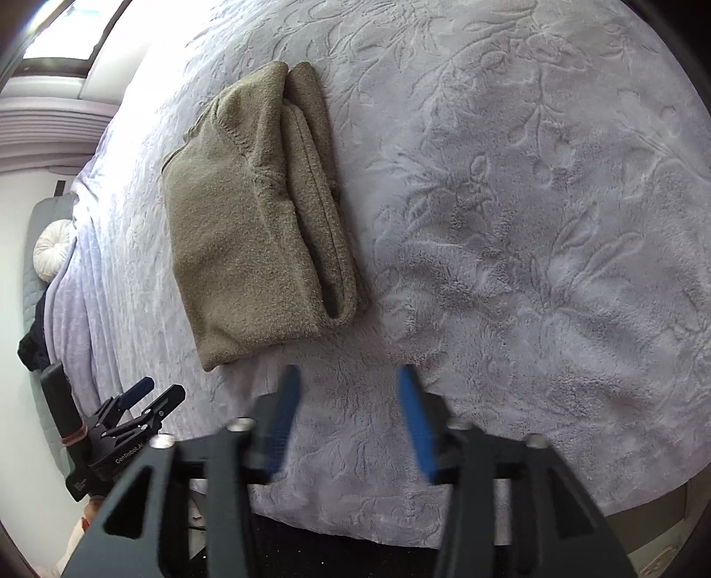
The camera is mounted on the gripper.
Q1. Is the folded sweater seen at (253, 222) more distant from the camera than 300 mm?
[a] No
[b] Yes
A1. a

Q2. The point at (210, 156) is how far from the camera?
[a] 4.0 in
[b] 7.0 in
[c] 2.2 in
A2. b

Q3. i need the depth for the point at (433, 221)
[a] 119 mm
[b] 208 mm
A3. a

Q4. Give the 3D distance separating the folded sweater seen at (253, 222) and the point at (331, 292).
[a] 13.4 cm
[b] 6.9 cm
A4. b

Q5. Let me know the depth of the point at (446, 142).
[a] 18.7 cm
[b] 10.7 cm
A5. b

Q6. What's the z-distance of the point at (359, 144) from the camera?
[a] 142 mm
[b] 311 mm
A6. a

